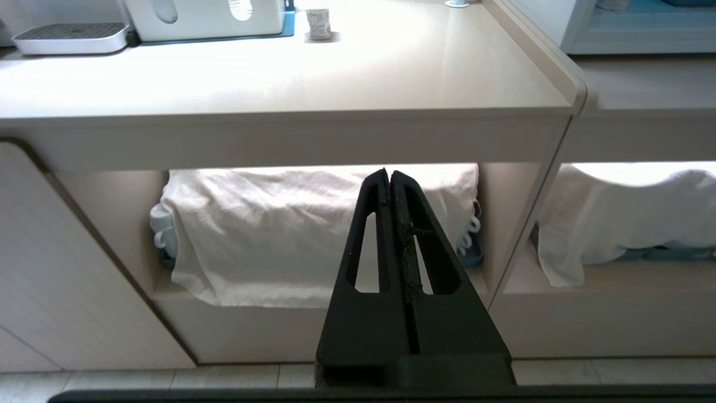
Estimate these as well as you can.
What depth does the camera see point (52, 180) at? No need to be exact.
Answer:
Around 59 cm
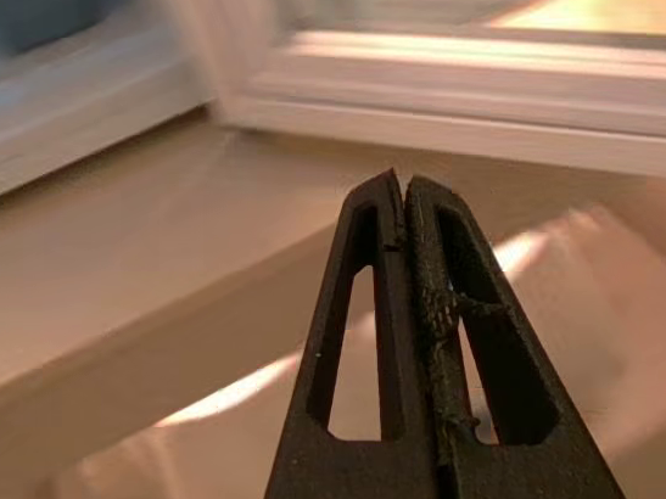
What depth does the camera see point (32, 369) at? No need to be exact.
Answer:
Around 44 cm
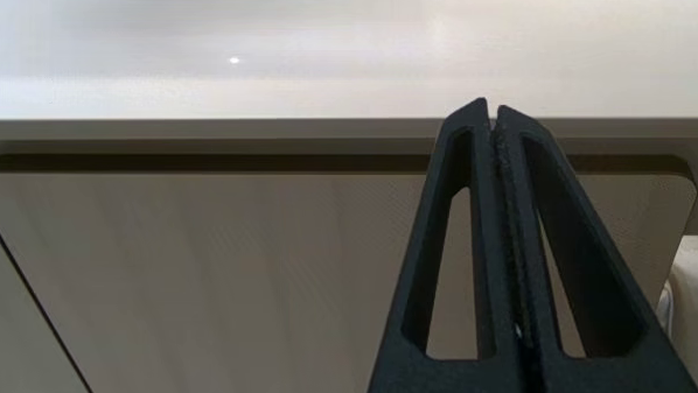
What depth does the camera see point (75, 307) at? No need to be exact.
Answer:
Around 52 cm
